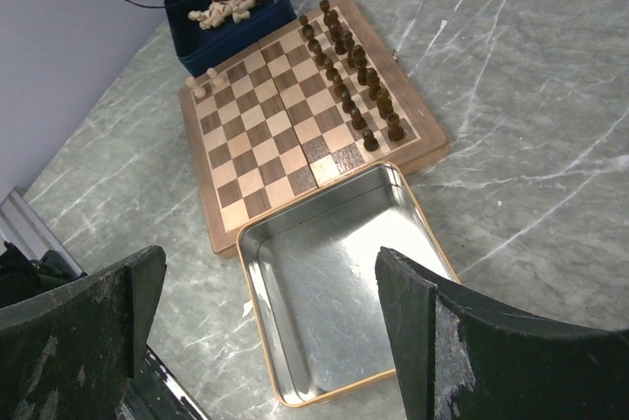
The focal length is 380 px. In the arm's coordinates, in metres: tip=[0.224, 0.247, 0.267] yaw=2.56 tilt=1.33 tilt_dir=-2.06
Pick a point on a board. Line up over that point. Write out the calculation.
Board: at (275, 142)
Going straight down, the gripper lands at: (375, 334)
Error right in the picture ~ -0.096 m
Error up in the picture ~ 0.229 m
Picture right, in the arm's axes = (cos(yaw), sin(yaw)) = (cos(2.56), sin(2.56)) = (-0.836, 0.549)
Picture up, in the arm's axes = (-sin(yaw), cos(yaw)) = (-0.549, -0.836)
Move = error right * picture right + error up * picture up = -0.096 * (-0.836, 0.549) + 0.229 * (-0.549, -0.836) = (-0.045, -0.244) m
Goal = tip + move = (0.224, 0.247) + (-0.045, -0.244) = (0.179, 0.003) m
Length of the move = sqrt((-0.045)**2 + (-0.244)**2) = 0.248 m
Lined up before the move (within 0.02 m)? 0.248 >= 0.02, so no
